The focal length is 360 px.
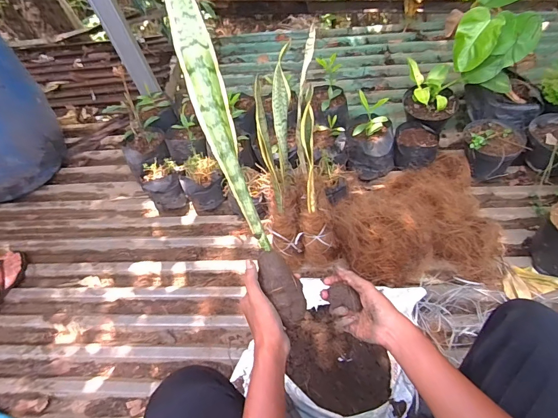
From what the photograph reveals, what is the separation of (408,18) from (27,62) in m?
1.84

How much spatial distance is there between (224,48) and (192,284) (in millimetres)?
1163

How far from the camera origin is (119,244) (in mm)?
1170

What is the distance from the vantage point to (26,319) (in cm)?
105.8

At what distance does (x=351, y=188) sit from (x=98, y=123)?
109.2 cm

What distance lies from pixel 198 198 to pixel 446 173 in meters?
0.76

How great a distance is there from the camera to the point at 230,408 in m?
0.50

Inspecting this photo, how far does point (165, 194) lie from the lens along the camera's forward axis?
3.830 ft

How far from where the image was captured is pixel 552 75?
3.280ft

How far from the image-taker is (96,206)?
1.27 meters

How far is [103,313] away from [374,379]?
2.425 ft

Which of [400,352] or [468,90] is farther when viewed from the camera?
[468,90]

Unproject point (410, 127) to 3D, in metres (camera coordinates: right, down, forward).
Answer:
(0.411, -0.251, 1.098)

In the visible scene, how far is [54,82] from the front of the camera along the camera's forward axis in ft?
5.79

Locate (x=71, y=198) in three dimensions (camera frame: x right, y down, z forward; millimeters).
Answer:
(-699, -34, 1309)

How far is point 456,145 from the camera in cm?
112.7

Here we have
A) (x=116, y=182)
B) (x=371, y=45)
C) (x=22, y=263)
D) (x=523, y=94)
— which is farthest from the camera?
(x=371, y=45)

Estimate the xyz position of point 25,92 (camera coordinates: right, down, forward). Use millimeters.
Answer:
(-796, -370, 1232)

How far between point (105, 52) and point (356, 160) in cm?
146.8

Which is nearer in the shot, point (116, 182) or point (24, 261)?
point (24, 261)

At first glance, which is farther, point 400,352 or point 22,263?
point 22,263

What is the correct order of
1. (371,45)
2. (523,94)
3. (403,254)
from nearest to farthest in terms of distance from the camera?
(403,254)
(523,94)
(371,45)

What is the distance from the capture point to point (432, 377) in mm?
476
